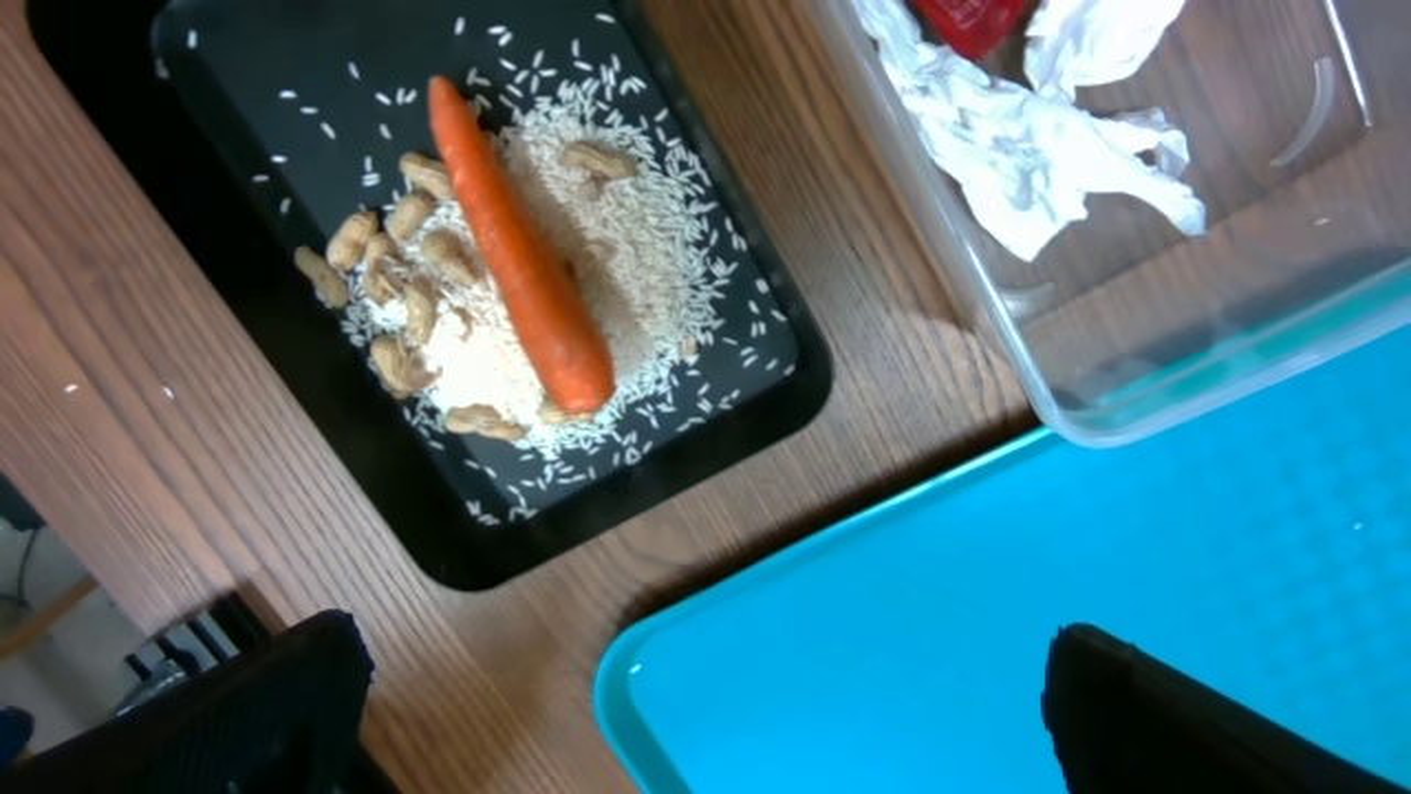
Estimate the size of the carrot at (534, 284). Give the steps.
Real size ≈ 13.4 cm
Edges: (432, 81), (596, 408)
Size in pixels = √((596 - 432)² + (408 - 81)²) = 366 px
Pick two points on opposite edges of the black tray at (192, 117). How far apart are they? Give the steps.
Real size ≈ 18.8 cm
Edges: (237, 314), (672, 71)
Size in pixels = √((672 - 237)² + (314 - 71)²) = 498 px
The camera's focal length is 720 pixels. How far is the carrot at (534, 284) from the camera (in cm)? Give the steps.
Depth = focal length × real size / size in pixels = 720 × 13.4 / 366 = 26.4 cm
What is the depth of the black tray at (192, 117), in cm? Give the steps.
Depth = focal length × real size / size in pixels = 720 × 18.8 / 498 = 27.2 cm
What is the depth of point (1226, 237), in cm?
27.8
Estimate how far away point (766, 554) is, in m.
0.326
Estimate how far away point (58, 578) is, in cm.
132.6
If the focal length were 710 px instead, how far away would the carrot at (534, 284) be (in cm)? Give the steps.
Depth = focal length × real size / size in pixels = 710 × 13.4 / 366 = 26.0 cm
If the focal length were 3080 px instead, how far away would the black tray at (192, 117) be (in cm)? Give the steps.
Depth = focal length × real size / size in pixels = 3080 × 18.8 / 498 = 116.3 cm
